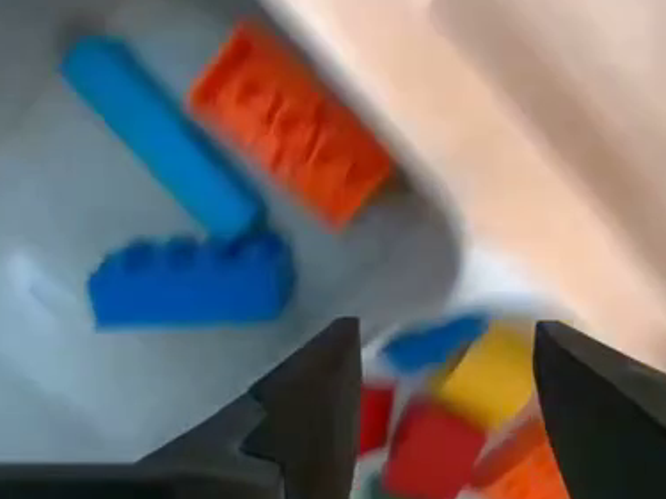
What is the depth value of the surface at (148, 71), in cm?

It's 20.8 cm away.

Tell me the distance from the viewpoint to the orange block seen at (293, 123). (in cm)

About 18.5 cm.

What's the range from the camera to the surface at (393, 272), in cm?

Its depth is about 21.5 cm.

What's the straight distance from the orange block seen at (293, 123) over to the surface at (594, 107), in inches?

Looks like 4.2 in.

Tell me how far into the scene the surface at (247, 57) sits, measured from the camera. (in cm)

I'd estimate 18.5 cm.

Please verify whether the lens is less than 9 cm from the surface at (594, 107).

Nope

